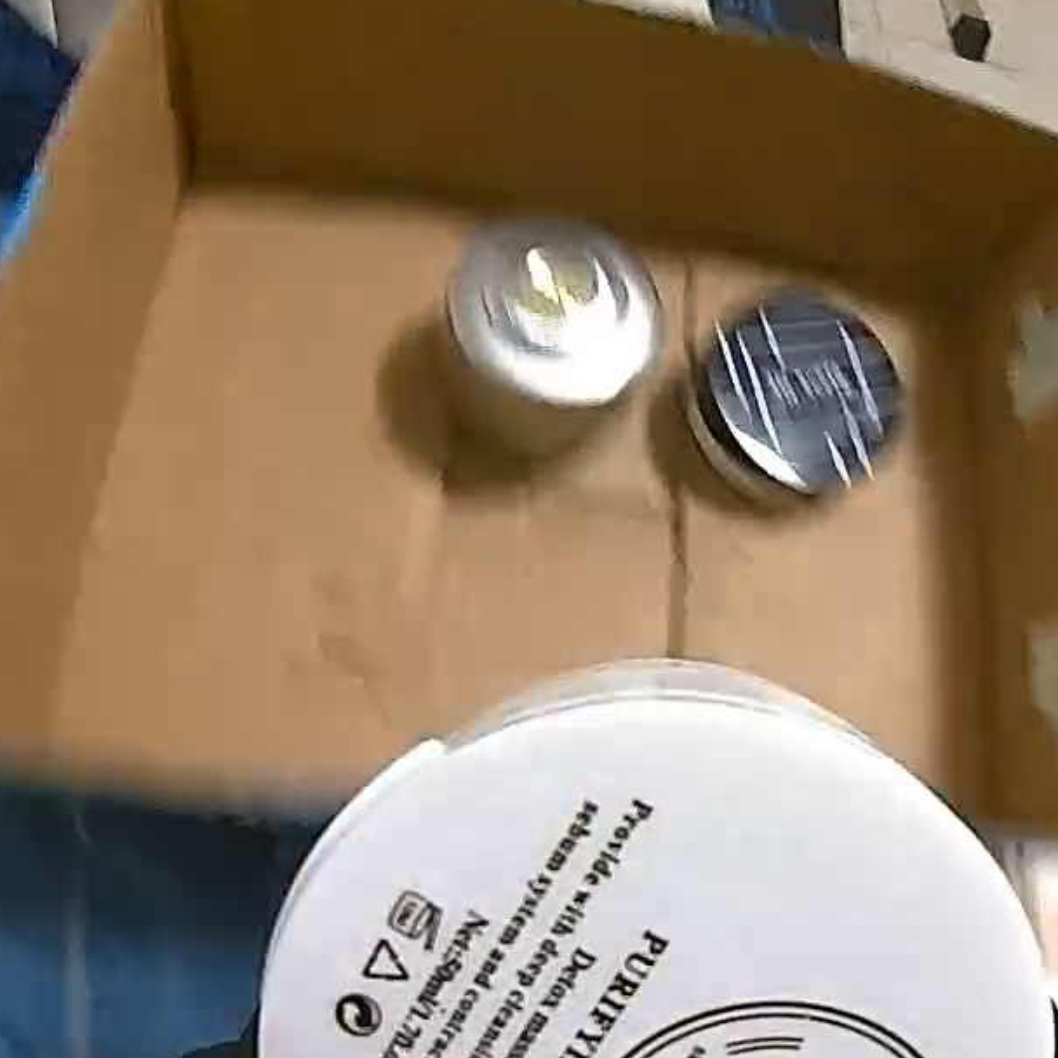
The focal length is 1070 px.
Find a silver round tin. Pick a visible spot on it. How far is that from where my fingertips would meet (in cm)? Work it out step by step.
Where the fingertips would meet: pixel (644, 935), depth ≈ 13.1 cm
Silver round tin: pixel (550, 307), depth ≈ 31.5 cm
Ahead = object depth - fingertip depth = 31.5 - 13.1 = 18.4 cm
Right of the fingertips ≈ -2.9 cm
Down from the fingertips ≈ -14.2 cm
Distance = sqrt(ahead^2 + right^2 + down^2) = sqrt(18.4^2 + (-2.9)^2 + (-14.2)^2) = 23.4 cm
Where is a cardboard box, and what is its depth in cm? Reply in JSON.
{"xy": [211, 550], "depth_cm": 31.7}
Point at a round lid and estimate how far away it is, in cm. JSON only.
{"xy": [656, 1044], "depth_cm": 7.8}
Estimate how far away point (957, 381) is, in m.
0.404
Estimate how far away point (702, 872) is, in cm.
7.8
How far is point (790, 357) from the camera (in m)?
0.353
